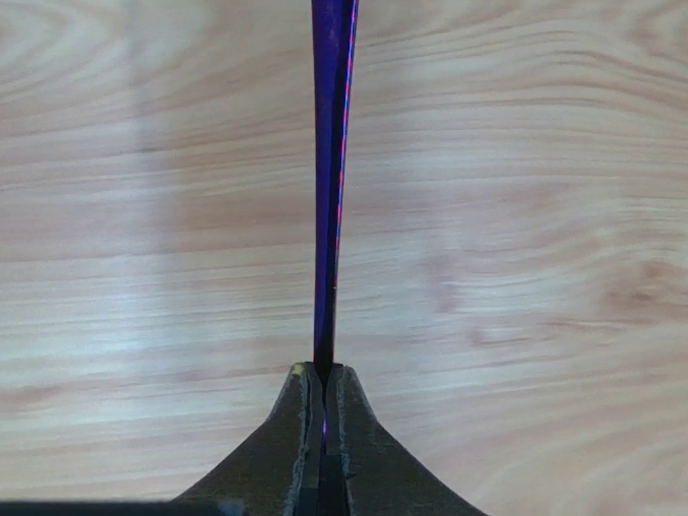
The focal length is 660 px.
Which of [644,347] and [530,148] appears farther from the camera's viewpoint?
[644,347]

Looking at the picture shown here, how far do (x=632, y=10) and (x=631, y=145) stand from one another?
48mm

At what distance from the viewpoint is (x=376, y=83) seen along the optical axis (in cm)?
23.2

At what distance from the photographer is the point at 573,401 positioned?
0.283 meters

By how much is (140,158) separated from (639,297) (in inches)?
8.07

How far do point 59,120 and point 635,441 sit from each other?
27.1cm

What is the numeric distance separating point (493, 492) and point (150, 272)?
0.577ft

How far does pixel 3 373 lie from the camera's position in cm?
23.1

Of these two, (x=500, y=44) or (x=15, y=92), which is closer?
(x=15, y=92)

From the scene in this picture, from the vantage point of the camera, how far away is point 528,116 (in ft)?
0.809

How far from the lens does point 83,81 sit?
21.3 centimetres

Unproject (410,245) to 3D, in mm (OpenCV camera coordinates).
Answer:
(25, -4, 250)

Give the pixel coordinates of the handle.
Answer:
(333,155)

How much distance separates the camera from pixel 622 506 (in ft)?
1.000

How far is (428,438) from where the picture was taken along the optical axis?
27.4 centimetres

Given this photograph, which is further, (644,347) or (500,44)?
(644,347)

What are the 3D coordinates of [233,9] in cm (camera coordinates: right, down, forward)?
(-3.6, -8.0, 21.7)

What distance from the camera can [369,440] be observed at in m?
0.097
